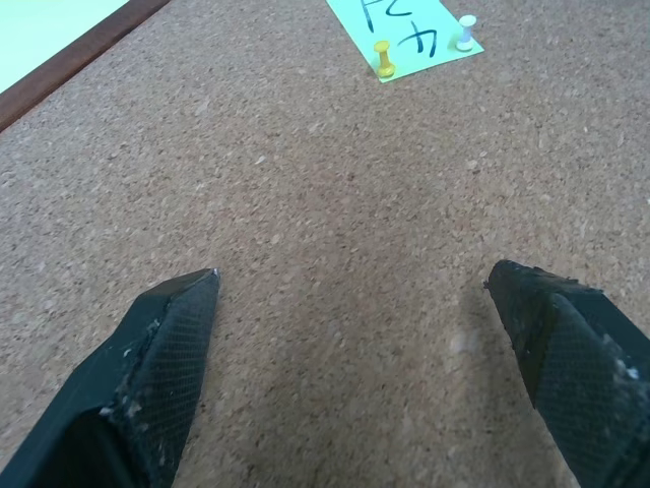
The depth gap between point column 206, row 262 and the farther point column 3, row 148 is 0.033 metres.
A straight line from point column 467, row 330 to point column 206, row 262 would be 0.083 metres long.
By my estimate, point column 575, row 216 is 0.131 metres from the camera.
